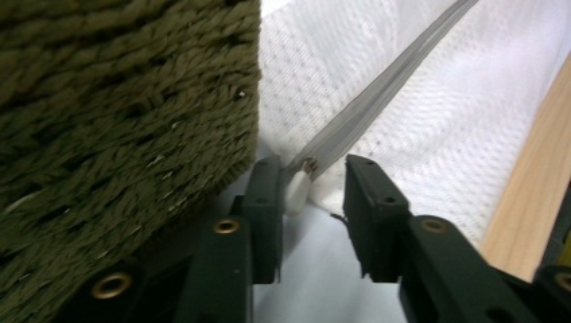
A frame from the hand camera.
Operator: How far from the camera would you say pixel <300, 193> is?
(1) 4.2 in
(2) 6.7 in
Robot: 1
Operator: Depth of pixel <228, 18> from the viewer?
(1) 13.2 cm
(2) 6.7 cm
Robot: 2
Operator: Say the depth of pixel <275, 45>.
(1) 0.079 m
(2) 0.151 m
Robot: 2
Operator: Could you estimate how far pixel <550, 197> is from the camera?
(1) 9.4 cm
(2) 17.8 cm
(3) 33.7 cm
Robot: 2
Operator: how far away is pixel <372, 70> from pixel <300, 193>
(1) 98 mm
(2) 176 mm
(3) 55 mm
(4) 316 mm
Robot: 1
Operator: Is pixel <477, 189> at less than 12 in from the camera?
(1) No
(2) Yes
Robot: 2
